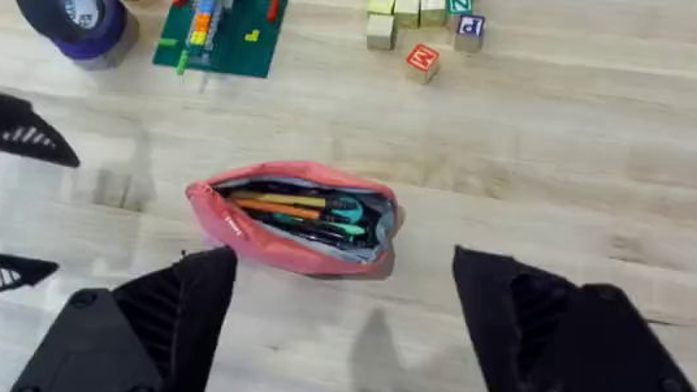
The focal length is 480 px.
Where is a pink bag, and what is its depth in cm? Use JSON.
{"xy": [264, 242], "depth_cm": 46.8}
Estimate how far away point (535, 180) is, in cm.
53.5
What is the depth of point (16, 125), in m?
0.414
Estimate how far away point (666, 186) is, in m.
0.515
